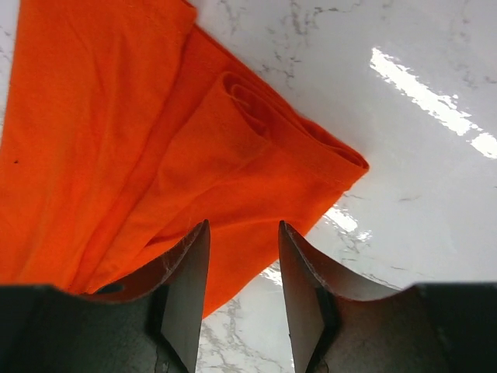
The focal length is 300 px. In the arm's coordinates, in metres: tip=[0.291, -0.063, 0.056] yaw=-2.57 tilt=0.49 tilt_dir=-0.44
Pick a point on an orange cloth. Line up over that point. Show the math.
Orange cloth: at (142, 134)
Going straight down, the gripper lands at: (260, 194)
Error right in the picture: about -0.077 m
Error up in the picture: about 0.032 m
Picture right, in the arm's axes = (cos(yaw), sin(yaw)) = (cos(-2.57), sin(-2.57)) = (-0.841, -0.541)
Picture up, in the arm's axes = (-sin(yaw), cos(yaw)) = (0.541, -0.841)
Move = error right * picture right + error up * picture up = -0.077 * (-0.841, -0.541) + 0.032 * (0.541, -0.841) = (0.082, 0.015) m
New position = tip + move = (0.291, -0.063) + (0.082, 0.015) = (0.373, -0.048) m
Length of the move = sqrt(0.082^2 + 0.015^2) = 0.083 m
Lined up already (within 0.02 m)? 0.083 >= 0.02, so no
